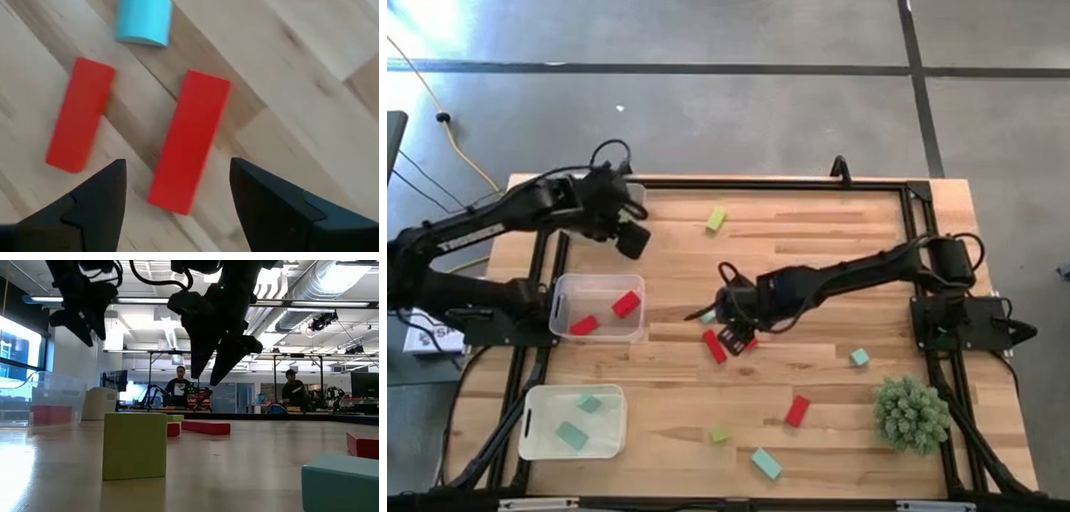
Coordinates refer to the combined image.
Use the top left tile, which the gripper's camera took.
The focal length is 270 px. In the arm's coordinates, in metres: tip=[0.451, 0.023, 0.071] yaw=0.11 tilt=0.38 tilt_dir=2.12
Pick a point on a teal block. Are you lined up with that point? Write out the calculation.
Teal block: pixel (143, 17)
Where the gripper would land: (188, 151)
Error right in the image ≈ -0.029 m
Error up in the image ≈ 0.085 m
Image right, in the arm's axes = (cos(yaw), sin(yaw)) = (cos(0.11), sin(0.11)) = (0.994, 0.110)
Image up, in the arm's axes = (-sin(yaw), cos(yaw)) = (-0.110, 0.994)
Move = error right · image right + error up · image up = -0.029 · (0.994, 0.110) + 0.085 · (-0.110, 0.994) = (-0.038, 0.081) m
Goal = tip + move = (0.451, 0.023) + (-0.038, 0.081) = (0.413, 0.104) m
Distance to move = √((-0.038)² + 0.081²) = 0.089 m
Lined up (within 0.02 m)? 0.089 ≥ 0.02, so no
